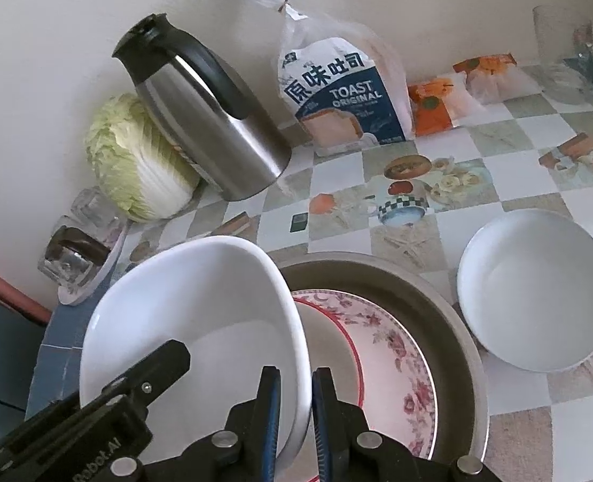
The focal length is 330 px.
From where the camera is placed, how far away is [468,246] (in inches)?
7.85

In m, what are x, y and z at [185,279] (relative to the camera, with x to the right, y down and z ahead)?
(-0.057, 0.019, 0.161)

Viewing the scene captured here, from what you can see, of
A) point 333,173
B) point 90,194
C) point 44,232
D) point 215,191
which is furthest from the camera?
point 44,232

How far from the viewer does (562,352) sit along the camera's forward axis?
0.16m

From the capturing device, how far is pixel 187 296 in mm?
167

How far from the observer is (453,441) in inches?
5.49

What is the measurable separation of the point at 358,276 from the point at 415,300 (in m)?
0.05

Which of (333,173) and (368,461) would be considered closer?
(368,461)

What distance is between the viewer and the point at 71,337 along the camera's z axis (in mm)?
498

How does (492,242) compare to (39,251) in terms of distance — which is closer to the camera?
(492,242)

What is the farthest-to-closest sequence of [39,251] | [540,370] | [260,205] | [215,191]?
[39,251]
[215,191]
[260,205]
[540,370]

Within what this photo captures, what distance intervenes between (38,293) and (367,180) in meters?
1.54

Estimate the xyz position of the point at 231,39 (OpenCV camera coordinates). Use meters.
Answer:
(-0.094, -0.305, 0.418)

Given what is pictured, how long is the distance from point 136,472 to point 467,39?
0.56 meters

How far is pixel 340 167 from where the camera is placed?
15.44 inches

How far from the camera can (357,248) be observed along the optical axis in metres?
0.31

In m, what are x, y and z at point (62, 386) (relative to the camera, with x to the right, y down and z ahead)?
(-0.422, 0.242, 0.432)

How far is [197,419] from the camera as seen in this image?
151 millimetres

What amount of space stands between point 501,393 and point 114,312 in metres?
0.25

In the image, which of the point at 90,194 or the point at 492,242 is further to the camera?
the point at 90,194

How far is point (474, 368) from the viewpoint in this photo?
155 millimetres

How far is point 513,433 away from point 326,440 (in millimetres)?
178

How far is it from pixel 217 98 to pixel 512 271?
31.0 centimetres
